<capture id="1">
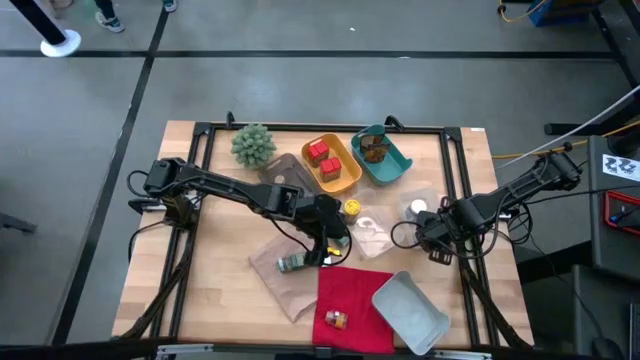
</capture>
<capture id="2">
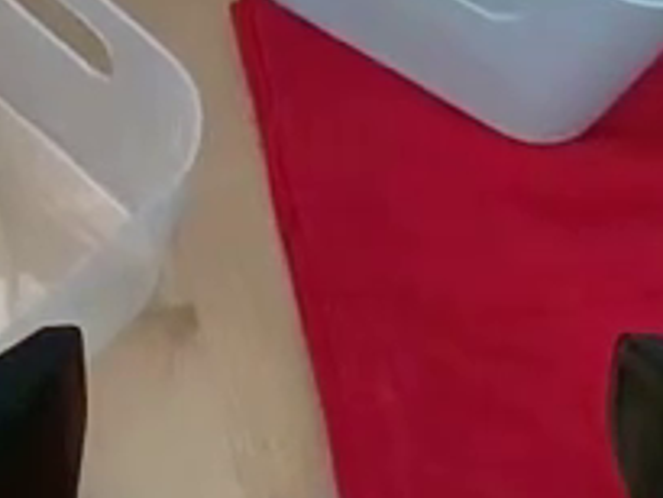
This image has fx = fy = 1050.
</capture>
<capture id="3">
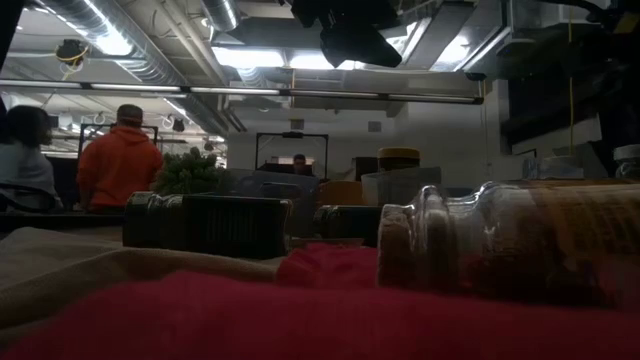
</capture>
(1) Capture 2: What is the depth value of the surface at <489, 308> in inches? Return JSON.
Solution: {"result_in": 11.8}
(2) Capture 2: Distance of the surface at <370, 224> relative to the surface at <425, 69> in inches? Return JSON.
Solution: {"result_in": 2.0}
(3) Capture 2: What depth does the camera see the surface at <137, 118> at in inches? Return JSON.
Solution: {"result_in": 10.2}
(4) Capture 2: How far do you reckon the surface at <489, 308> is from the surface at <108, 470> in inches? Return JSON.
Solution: {"result_in": 4.5}
